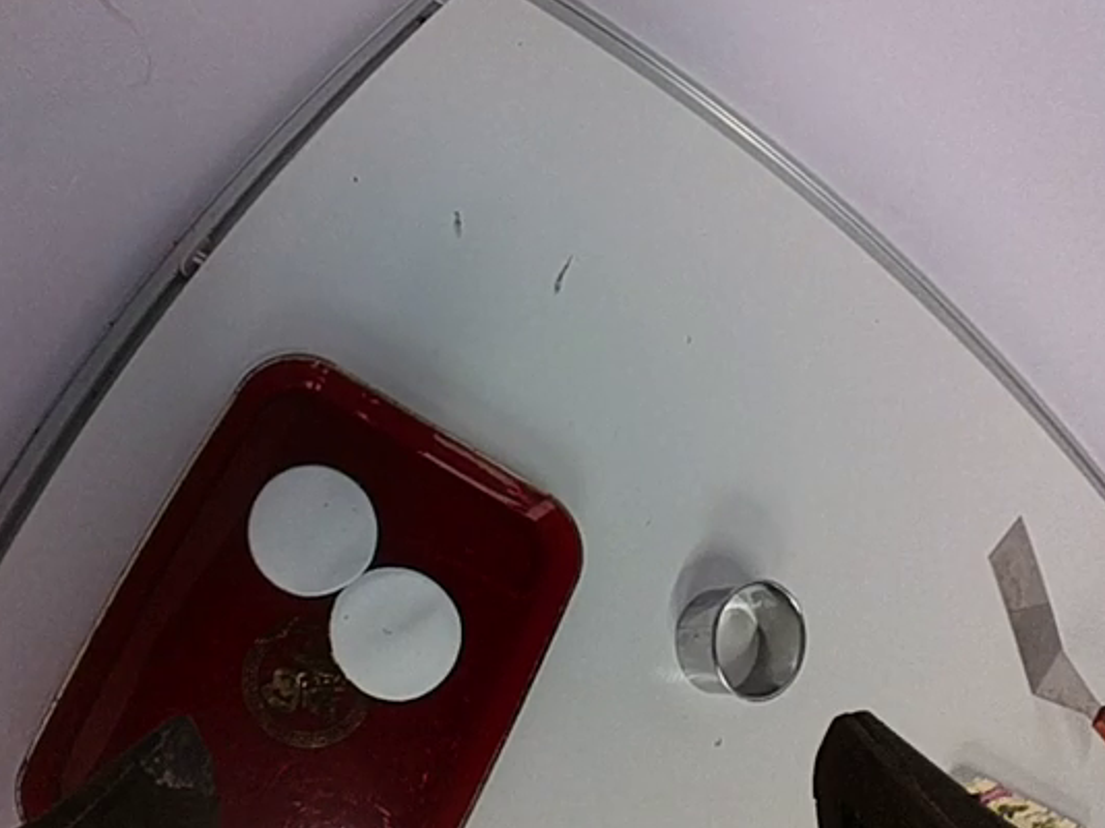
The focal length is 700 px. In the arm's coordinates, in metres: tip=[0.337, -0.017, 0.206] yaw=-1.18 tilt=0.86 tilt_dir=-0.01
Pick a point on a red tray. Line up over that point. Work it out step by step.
Red tray: pixel (336, 771)
Going straight down, the gripper lands at: (323, 676)
Gap right in the picture ≈ 0.006 m
Gap up in the picture ≈ -0.041 m
Picture right, in the arm's axes = (cos(yaw), sin(yaw)) = (cos(-1.18), sin(-1.18)) = (0.381, -0.925)
Picture up, in the arm's axes = (-sin(yaw), cos(yaw)) = (0.925, 0.381)
Move = gap right * picture right + gap up * picture up = 0.006 * (0.381, -0.925) + (-0.041) * (0.925, 0.381) = (-0.036, -0.021) m
Target = tip + move = (0.337, -0.017) + (-0.036, -0.021) = (0.301, -0.038) m
Distance to move = sqrt((-0.036)^2 + (-0.021)^2) = 0.042 m
Lined up before the move (within 0.02 m)? 0.042 >= 0.02, so no
